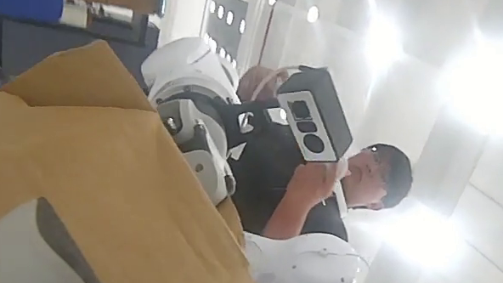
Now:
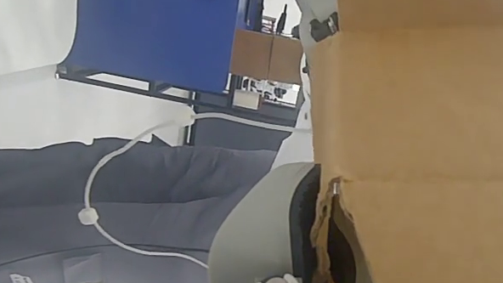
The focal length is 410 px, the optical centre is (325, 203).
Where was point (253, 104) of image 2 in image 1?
[82, 20]
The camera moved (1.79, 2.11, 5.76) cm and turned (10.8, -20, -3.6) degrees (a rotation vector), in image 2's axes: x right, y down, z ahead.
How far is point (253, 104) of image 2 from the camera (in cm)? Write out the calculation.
Same point in image 1: (82, 20)
Lens distortion: too large to triangulate
Estimated depth ~ 197.5 cm
